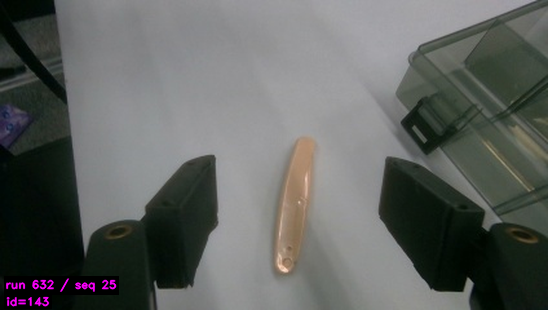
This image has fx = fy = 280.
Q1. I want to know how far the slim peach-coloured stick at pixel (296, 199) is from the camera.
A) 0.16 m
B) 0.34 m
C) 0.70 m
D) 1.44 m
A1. A)

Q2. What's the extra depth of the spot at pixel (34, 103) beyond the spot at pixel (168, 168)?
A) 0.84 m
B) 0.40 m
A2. A)

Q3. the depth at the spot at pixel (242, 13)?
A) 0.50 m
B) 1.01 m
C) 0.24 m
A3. C)

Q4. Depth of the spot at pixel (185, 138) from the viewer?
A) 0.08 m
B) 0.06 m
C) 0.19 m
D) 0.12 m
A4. C)

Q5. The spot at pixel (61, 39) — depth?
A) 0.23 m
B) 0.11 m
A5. A)

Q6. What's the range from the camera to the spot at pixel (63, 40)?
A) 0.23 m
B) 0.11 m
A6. A)

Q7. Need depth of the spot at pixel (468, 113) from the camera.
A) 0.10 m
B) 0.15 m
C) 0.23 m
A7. B)

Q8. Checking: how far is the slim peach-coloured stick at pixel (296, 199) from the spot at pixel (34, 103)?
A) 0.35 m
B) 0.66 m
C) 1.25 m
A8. C)

